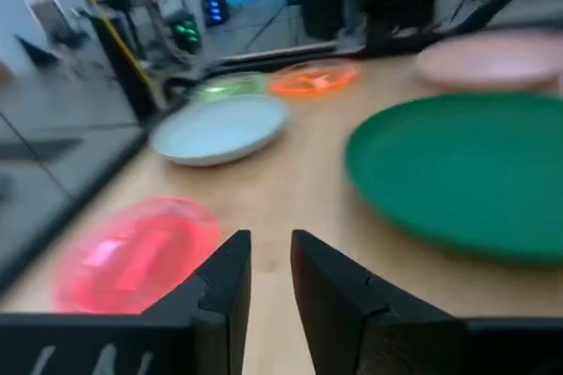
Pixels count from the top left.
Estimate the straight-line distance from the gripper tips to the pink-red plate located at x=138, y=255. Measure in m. 0.251
